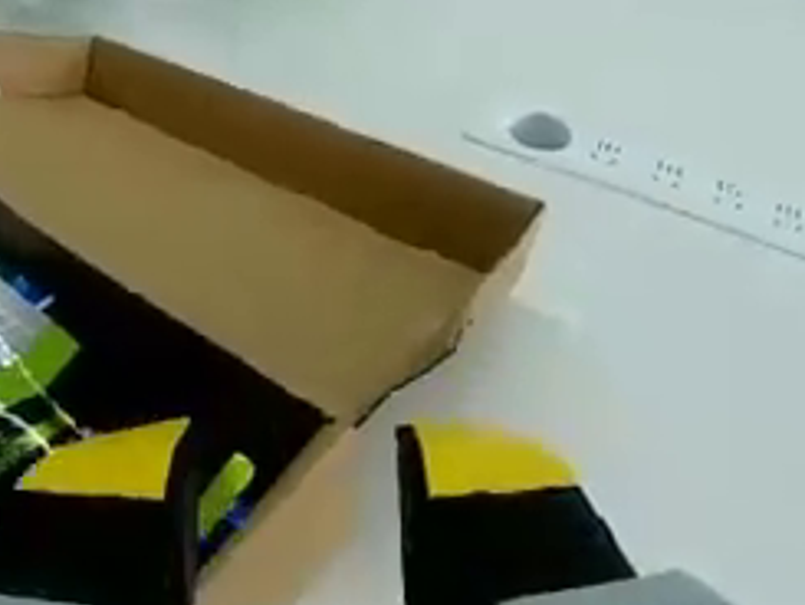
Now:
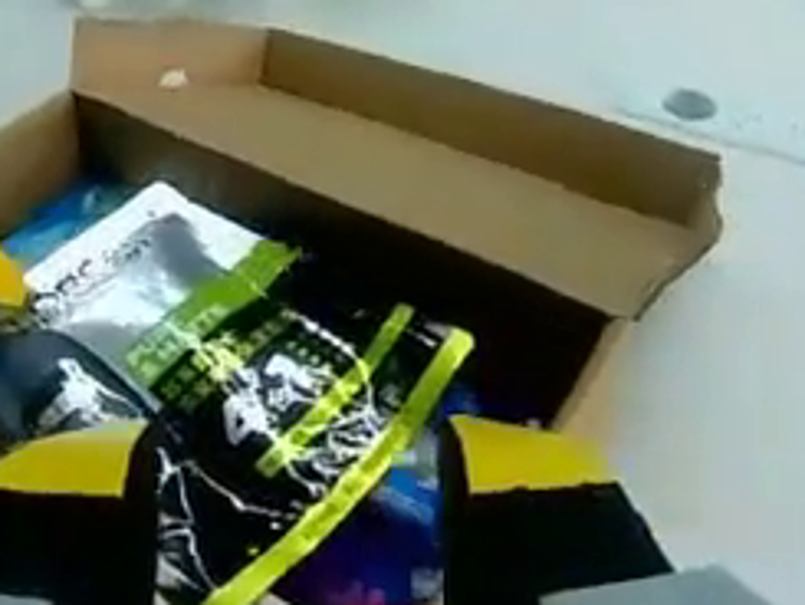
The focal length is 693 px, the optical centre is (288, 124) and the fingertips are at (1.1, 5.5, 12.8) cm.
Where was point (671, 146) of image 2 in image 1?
[493, 190]
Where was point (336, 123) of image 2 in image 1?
[146, 147]
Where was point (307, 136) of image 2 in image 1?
[103, 165]
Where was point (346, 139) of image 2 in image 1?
[148, 168]
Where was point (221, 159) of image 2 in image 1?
out of view
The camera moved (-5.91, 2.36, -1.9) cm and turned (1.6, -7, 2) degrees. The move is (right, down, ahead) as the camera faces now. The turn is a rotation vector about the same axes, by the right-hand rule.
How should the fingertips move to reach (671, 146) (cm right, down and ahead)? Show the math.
Same point in image 1: (493, 190)
Lens distortion: too large to triangulate
Depth by eye ≈ 29.9 cm
Right of the camera ≈ 18.6 cm
Down from the camera ≈ 1.0 cm
Offset = (right, down, depth) - fingertips = (18.6, 1.0, 29.9) - (1.1, 5.5, 12.8) = (17.5, -4.5, 17.1) cm
Between the fingers? no
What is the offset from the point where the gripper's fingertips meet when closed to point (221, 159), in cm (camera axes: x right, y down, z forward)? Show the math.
Same point in image 1: out of view, so can't triangulate
Depth by eye ≈ 28.4 cm
Right of the camera = (x - centre x) * depth / focal length = (221 - 288) * 28.4 / 693 = -2.7 cm
Down from the camera = (y - centre y) * depth / focal length = (159 - 124) * 28.4 / 693 = 1.4 cm
Offset = (right, down, depth) - fingertips = (-2.7, 1.4, 28.4) - (1.1, 5.5, 12.8) = (-3.8, -4.1, 15.6) cm
Between the fingers? no
